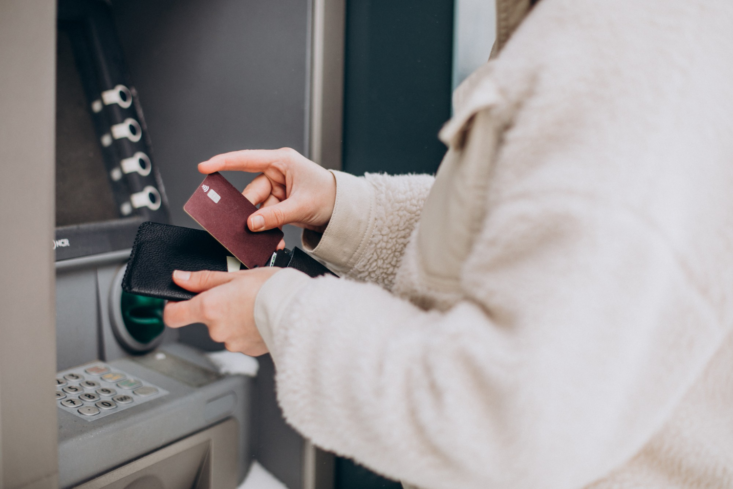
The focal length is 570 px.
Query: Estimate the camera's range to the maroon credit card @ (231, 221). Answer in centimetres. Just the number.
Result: 50.7
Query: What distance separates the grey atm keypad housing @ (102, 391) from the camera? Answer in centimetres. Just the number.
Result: 55.8
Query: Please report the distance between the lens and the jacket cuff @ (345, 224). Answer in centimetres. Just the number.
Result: 56.4
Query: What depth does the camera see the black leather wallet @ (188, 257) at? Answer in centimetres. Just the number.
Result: 52.0
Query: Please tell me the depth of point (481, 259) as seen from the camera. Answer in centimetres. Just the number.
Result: 32.9
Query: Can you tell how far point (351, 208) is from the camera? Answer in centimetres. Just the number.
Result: 56.4
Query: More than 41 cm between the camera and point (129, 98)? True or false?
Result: true
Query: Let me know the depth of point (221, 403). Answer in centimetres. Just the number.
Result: 62.1
